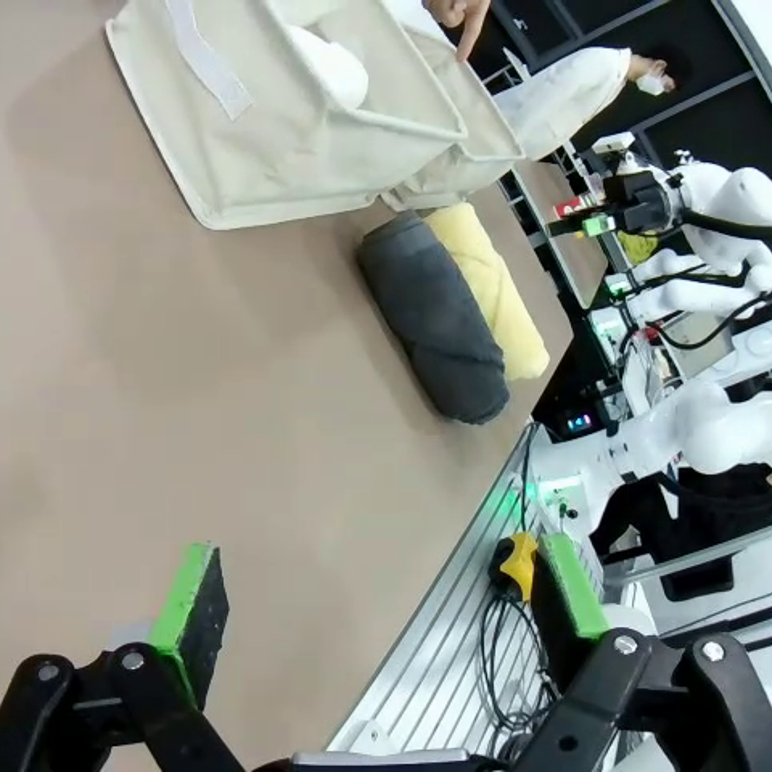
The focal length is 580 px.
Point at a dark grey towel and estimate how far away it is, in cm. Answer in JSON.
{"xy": [423, 296], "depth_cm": 51.6}
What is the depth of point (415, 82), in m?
0.55
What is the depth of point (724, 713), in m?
0.07
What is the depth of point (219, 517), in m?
0.32
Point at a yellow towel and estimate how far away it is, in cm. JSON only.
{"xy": [459, 229], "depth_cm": 65.2}
